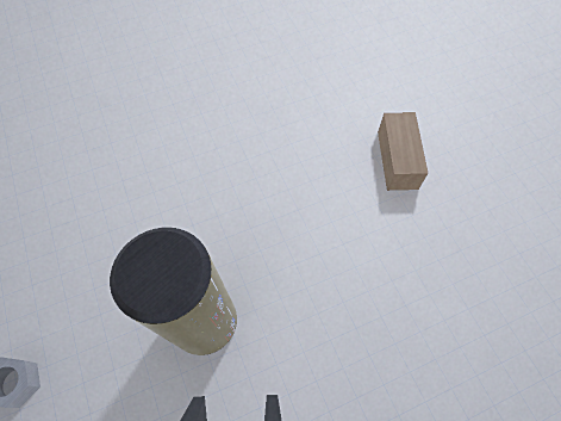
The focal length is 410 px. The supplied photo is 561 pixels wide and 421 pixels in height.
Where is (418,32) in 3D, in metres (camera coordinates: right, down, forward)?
(0.161, -0.206, 0.480)

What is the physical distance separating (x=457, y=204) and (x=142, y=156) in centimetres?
30.5

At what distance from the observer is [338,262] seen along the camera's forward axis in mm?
357

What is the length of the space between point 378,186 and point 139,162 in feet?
0.76

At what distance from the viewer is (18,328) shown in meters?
0.34

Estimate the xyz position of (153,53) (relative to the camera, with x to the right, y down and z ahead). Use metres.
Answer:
(-0.141, -0.174, 0.470)

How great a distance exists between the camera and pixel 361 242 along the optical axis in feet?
1.20

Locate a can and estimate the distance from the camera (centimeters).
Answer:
(174, 290), 21.2 centimeters

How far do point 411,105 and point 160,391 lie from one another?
14.09 inches

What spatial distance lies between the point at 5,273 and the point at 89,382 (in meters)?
0.12

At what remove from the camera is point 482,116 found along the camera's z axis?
16.77 inches

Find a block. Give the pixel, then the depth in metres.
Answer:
(401,152), 0.372 metres

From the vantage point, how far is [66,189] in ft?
1.29

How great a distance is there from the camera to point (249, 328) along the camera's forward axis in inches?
13.14

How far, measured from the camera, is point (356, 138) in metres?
0.41

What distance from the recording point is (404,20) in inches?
19.26
